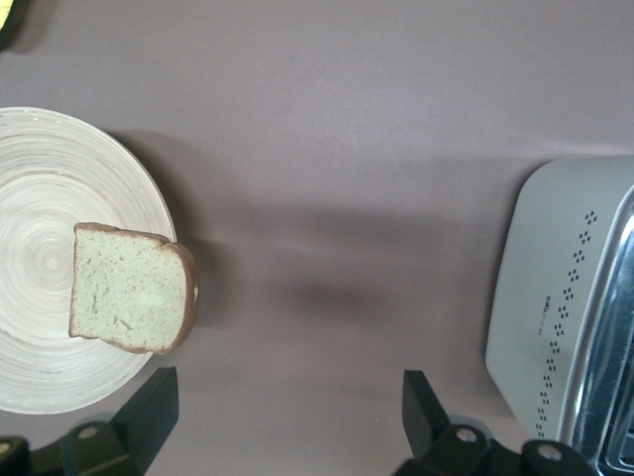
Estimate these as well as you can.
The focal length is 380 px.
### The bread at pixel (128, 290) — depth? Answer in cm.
The camera is 41.0 centimetres from the bread at pixel (128, 290).

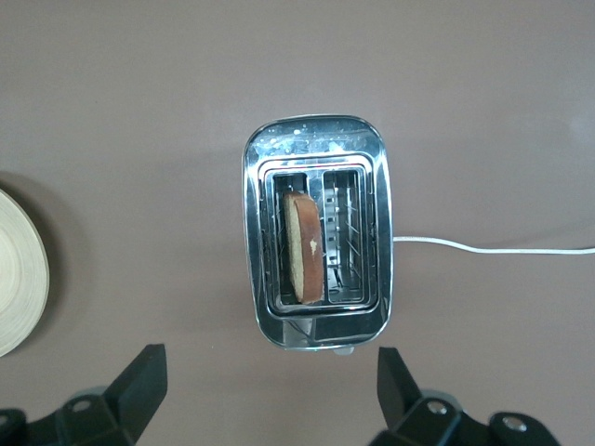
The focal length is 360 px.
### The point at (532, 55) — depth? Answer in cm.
The camera is 52.8 centimetres from the point at (532, 55).

